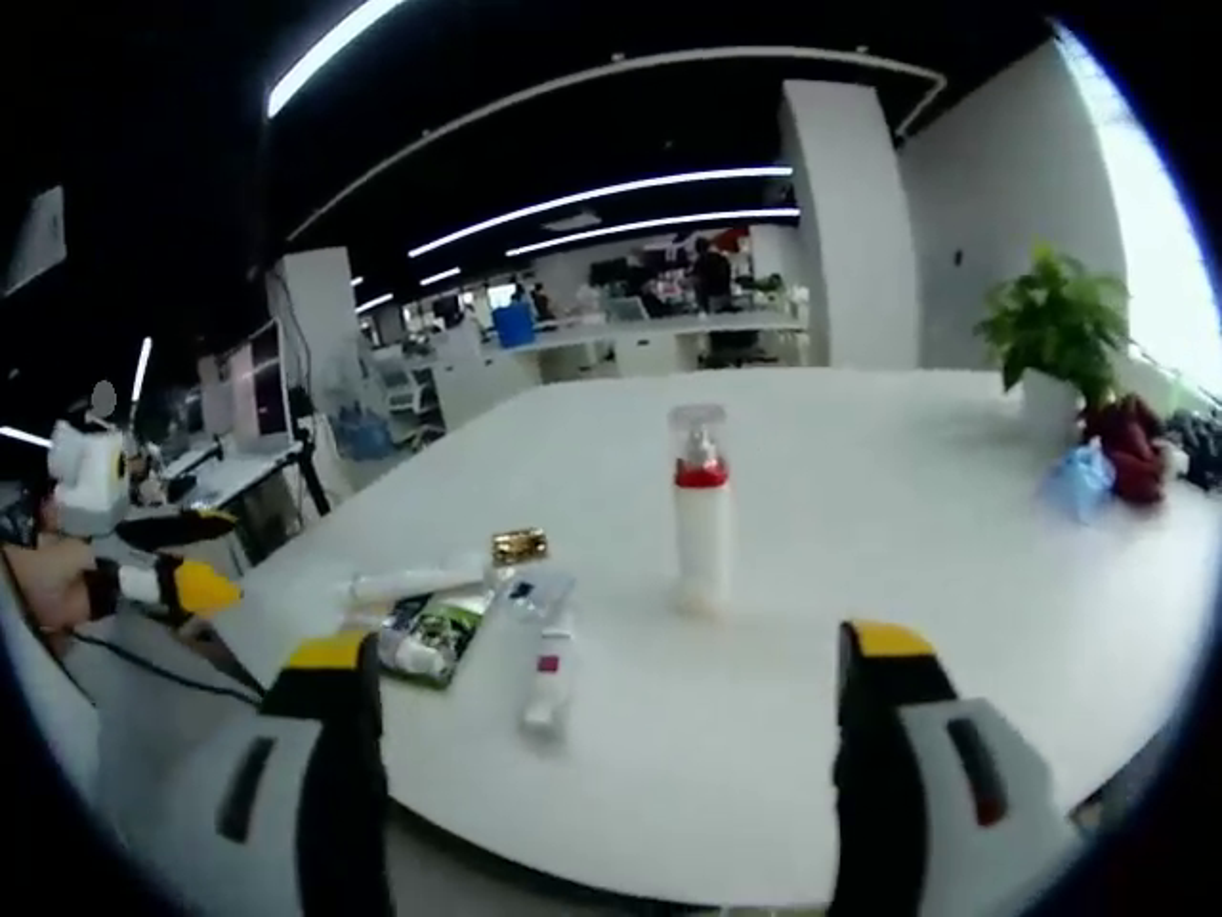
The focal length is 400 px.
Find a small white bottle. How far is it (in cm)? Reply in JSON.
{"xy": [701, 472], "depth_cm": 26.5}
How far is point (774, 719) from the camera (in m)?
0.20
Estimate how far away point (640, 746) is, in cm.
20.4
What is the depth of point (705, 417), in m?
0.26
